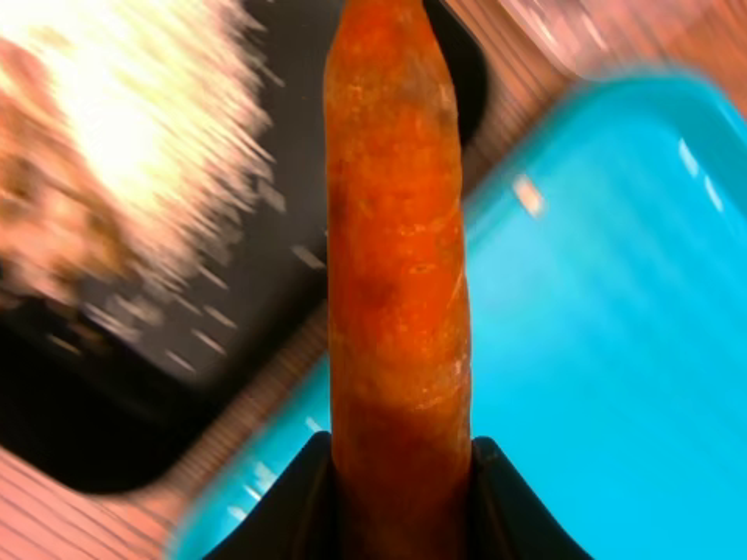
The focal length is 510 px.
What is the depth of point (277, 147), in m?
0.181
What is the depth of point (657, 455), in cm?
23.6
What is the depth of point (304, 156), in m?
0.183
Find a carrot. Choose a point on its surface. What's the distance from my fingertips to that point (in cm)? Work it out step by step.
Where the fingertips would meet: pixel (397, 460), depth: about 9.5 cm
Carrot: pixel (399, 313), depth: about 7.2 cm
Ahead = object depth - fingertip depth = 7.2 - 9.5 = -2.3 cm
Right of the fingertips: about 0.0 cm
Down from the fingertips: about -2.9 cm
Total distance = sqrt(ahead^2 + right^2 + down^2) = sqrt((-2.3)^2 + 0.0^2 + (-2.9)^2) = 3.7 cm
